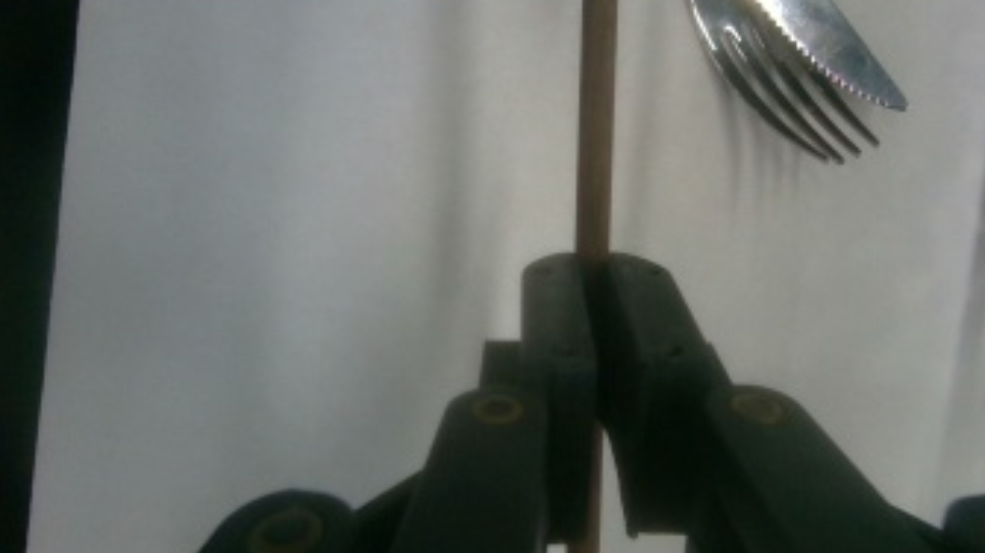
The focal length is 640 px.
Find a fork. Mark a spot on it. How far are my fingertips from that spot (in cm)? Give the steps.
Where the fingertips would meet: at (584, 299), depth ~ 11.2 cm
Fork: at (789, 92), depth ~ 15.9 cm
Forward = object depth - fingertip depth = 15.9 - 11.2 = 4.7 cm
Right of the fingertips ~ 5.5 cm
Down from the fingertips ~ -4.9 cm
Straight-line distance = sqrt(forward**2 + right**2 + down**2) = sqrt(4.7**2 + 5.5**2 + (-4.9)**2) = 8.7 cm
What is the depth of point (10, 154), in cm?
12.9
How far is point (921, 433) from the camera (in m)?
0.18
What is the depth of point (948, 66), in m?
0.17
